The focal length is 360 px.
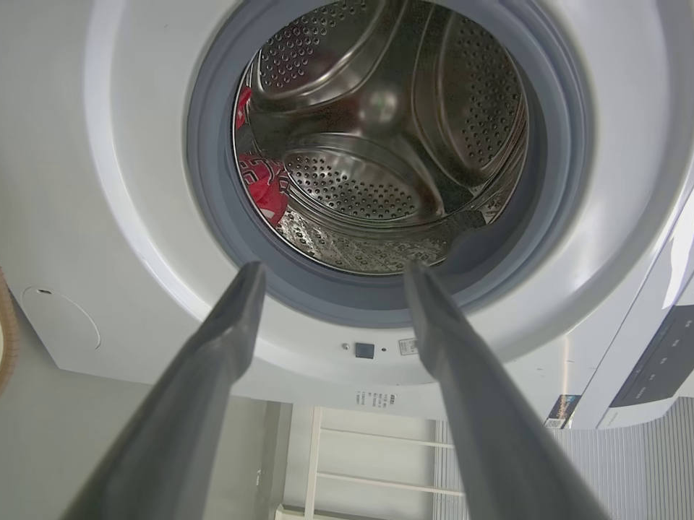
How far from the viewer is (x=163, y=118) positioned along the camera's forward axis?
0.31 metres

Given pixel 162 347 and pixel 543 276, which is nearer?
pixel 543 276

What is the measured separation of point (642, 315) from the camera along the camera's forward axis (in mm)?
344

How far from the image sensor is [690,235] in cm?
29.5

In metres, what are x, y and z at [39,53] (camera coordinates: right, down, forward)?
(-0.252, -0.170, 0.274)

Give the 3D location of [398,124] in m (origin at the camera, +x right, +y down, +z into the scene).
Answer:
(0.095, -0.251, 0.657)

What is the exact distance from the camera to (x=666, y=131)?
0.26 meters

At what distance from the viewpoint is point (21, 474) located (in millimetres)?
487

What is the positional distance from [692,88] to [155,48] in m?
0.40

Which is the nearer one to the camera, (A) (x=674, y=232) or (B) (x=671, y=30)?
(B) (x=671, y=30)

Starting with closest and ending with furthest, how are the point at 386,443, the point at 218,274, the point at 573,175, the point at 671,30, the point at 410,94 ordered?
the point at 671,30
the point at 573,175
the point at 218,274
the point at 410,94
the point at 386,443

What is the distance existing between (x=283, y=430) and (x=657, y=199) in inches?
74.92

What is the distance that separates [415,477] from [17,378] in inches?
93.38

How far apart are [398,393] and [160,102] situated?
40.2 centimetres

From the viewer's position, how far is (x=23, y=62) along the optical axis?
279 millimetres

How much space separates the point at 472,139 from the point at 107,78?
0.56 metres

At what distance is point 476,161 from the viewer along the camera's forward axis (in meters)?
0.68

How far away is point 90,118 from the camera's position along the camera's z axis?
11.88 inches

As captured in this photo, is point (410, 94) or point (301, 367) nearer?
point (301, 367)

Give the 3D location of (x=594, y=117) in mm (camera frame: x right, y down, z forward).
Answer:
(191, -110, 271)

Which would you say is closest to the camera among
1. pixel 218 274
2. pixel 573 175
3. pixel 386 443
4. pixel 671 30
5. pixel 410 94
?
pixel 671 30

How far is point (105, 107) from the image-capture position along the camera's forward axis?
0.31 m

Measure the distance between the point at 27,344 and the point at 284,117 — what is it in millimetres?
551
